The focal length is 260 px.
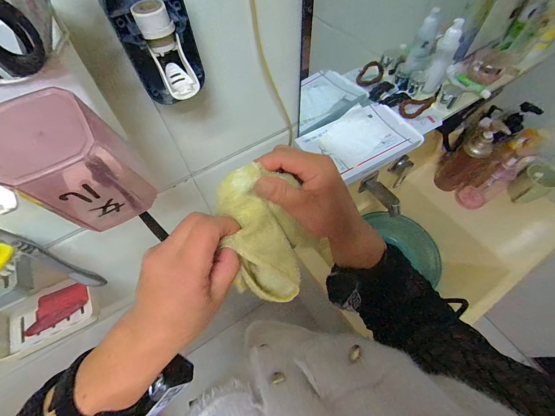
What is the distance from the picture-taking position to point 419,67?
1.831ft

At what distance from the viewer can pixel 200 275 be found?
0.617 ft

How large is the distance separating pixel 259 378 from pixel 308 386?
54 millimetres

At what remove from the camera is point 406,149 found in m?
0.48

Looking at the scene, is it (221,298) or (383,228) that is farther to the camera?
(383,228)

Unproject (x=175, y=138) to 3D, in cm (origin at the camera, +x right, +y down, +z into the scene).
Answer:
(-14.4, -9.8, 36.7)

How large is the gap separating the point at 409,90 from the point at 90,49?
58.3cm

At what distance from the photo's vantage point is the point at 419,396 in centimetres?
20.7

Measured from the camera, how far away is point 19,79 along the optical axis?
0.17 metres

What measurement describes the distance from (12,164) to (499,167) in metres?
0.95

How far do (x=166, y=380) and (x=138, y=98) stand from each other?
11.77 inches

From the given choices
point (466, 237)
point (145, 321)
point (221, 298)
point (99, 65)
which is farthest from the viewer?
point (466, 237)

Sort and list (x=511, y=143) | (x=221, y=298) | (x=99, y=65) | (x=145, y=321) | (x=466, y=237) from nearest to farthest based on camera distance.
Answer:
1. (x=145, y=321)
2. (x=221, y=298)
3. (x=99, y=65)
4. (x=511, y=143)
5. (x=466, y=237)

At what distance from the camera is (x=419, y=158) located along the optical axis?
88.7 cm

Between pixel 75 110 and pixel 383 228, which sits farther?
pixel 383 228

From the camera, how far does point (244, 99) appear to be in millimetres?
386

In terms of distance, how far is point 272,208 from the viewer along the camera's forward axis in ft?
0.80

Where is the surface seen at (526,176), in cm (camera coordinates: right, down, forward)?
(72.9, -9.3, 76.2)

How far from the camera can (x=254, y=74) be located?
358 millimetres

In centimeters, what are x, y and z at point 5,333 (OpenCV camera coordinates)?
(-41.5, 19.1, 39.8)

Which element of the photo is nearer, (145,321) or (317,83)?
(145,321)

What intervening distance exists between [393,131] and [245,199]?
1.307ft
